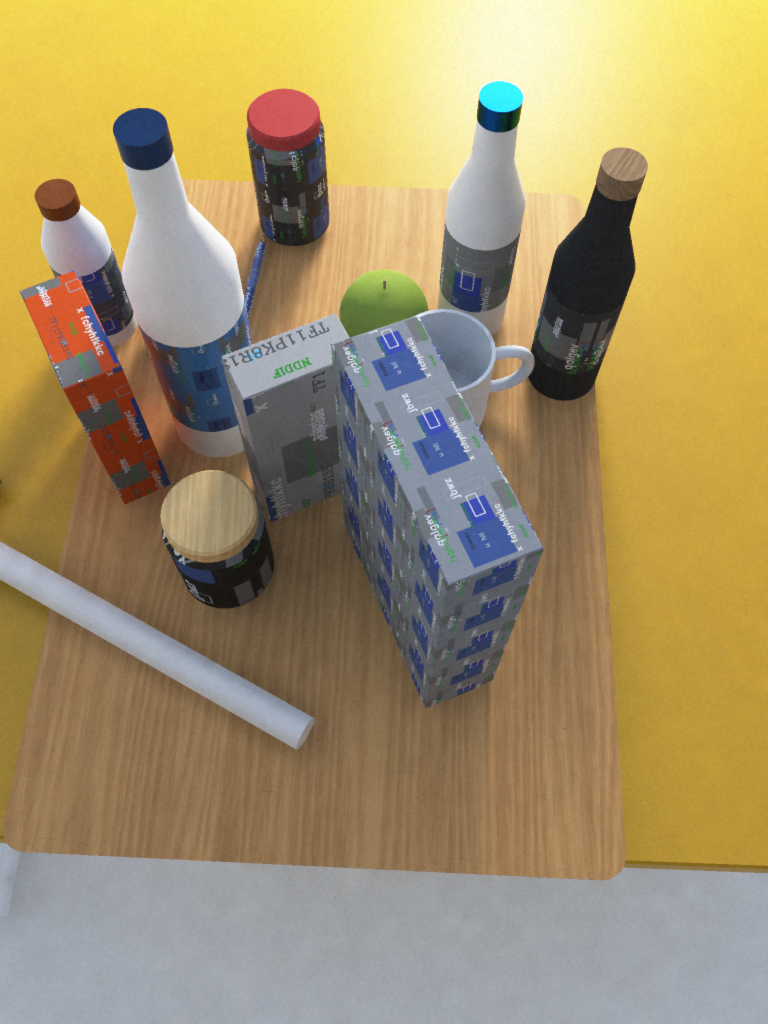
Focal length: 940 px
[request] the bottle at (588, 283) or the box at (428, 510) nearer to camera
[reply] box
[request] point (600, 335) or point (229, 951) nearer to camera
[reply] point (600, 335)
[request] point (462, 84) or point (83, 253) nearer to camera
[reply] point (83, 253)
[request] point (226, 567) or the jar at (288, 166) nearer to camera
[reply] point (226, 567)
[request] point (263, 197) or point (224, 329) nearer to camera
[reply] point (224, 329)
